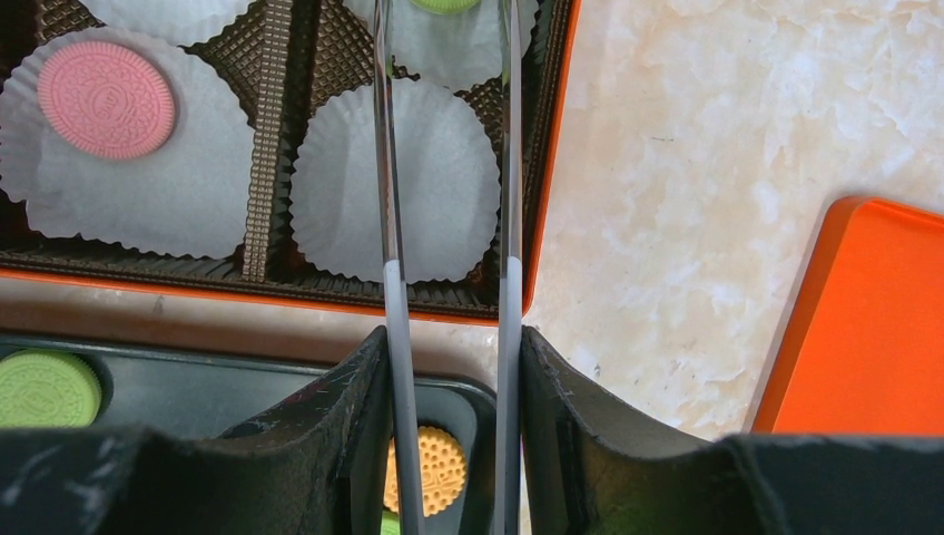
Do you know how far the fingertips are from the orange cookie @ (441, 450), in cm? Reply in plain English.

The Euclidean distance from the gripper fingertips to the orange cookie @ (441, 450) is 12.1 cm.

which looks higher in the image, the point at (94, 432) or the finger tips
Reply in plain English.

In the image, the finger tips appear higher than the point at (94, 432).

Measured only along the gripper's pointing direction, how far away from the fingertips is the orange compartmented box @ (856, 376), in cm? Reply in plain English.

For the fingertips to be even with the orange compartmented box @ (856, 376), the arm must advance 6.1 cm.

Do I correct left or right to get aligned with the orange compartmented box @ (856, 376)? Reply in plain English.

Horizontally, the orange compartmented box @ (856, 376) is offset from the gripper to the right.

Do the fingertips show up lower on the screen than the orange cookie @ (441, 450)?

No.

